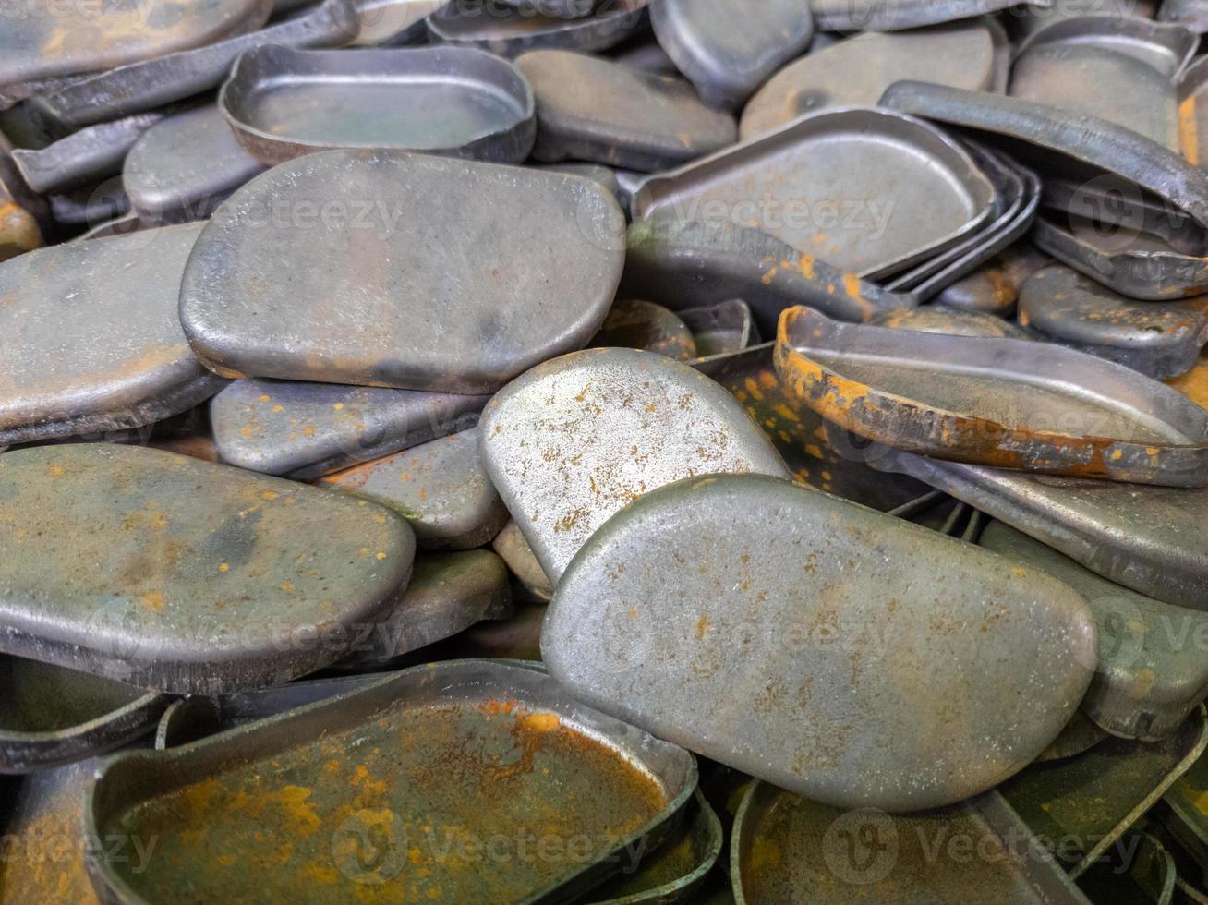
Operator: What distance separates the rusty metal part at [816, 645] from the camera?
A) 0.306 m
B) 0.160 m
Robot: A
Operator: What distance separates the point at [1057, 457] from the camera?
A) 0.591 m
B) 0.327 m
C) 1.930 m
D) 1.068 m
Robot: B
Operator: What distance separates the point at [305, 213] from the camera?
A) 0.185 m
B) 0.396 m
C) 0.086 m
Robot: B
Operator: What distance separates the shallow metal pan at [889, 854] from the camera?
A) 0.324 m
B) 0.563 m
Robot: A
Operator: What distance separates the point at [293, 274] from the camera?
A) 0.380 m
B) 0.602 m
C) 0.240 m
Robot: A
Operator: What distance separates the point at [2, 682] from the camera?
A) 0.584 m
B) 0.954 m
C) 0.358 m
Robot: C
